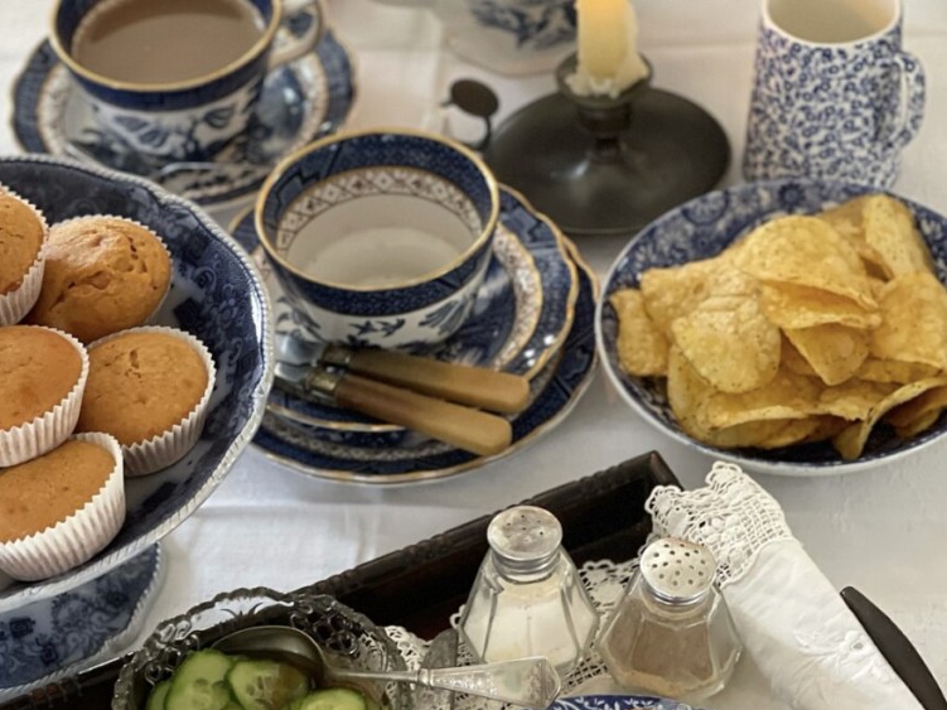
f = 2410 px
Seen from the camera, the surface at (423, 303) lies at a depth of 41.0 inches.
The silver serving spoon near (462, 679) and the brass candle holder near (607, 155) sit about 13.7 inches from each other.
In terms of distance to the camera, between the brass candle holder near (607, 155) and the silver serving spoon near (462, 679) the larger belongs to the brass candle holder.
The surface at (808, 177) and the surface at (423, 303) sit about 8.0 inches from each other.
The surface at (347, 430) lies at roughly 41.5 inches from the camera.
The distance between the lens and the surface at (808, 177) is 43.7 inches.
